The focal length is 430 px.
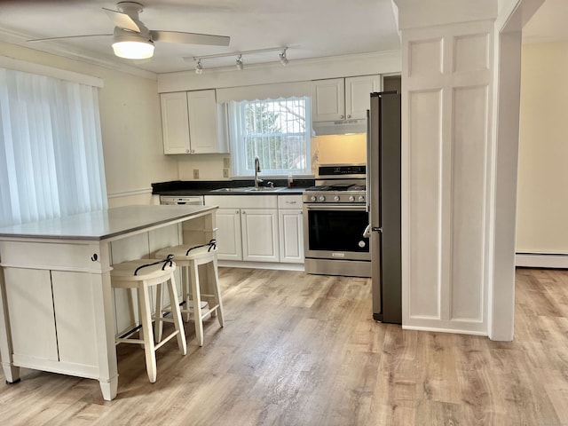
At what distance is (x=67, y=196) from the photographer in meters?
3.85

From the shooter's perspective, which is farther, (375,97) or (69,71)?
(69,71)

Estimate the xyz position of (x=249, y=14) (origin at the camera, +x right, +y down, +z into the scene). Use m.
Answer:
(-0.25, -1.47, 3.20)

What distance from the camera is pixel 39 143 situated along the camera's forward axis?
11.7 feet

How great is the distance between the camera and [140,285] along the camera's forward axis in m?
2.47

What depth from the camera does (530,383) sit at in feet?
7.70

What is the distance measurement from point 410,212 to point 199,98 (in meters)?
3.25

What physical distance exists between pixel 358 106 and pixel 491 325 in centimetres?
263

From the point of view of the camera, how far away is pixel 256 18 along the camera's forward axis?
3293 mm

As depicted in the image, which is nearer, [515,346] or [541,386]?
[541,386]

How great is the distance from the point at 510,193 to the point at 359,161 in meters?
2.26

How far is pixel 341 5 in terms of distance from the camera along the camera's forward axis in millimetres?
3092

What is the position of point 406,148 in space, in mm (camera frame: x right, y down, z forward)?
(837, -438, 2941)

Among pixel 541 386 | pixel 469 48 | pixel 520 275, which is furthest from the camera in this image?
pixel 520 275

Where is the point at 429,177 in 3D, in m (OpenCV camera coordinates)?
(0.99, -0.24, 2.92)

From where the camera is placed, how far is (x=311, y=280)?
443cm

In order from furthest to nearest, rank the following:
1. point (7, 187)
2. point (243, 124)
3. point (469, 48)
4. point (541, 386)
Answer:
point (243, 124)
point (7, 187)
point (469, 48)
point (541, 386)

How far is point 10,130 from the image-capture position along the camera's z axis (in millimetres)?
3328

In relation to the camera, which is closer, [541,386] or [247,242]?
[541,386]

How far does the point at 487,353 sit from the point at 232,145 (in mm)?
3794

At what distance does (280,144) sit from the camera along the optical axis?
210 inches

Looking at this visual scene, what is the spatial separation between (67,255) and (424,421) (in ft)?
6.50

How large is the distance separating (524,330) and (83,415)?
112 inches
